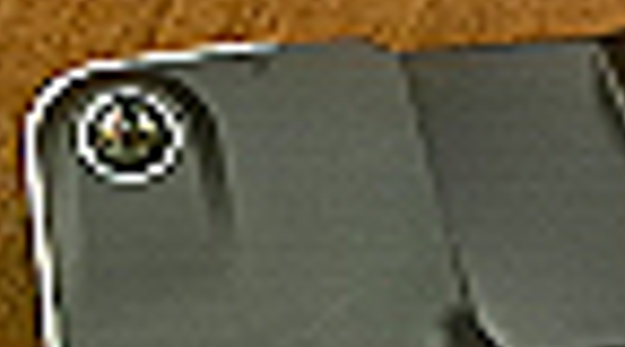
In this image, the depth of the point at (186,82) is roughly 19 inches.
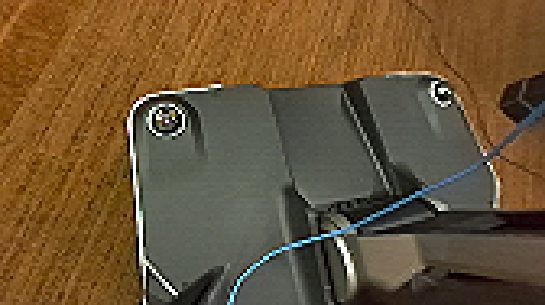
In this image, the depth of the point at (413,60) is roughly 40 inches.
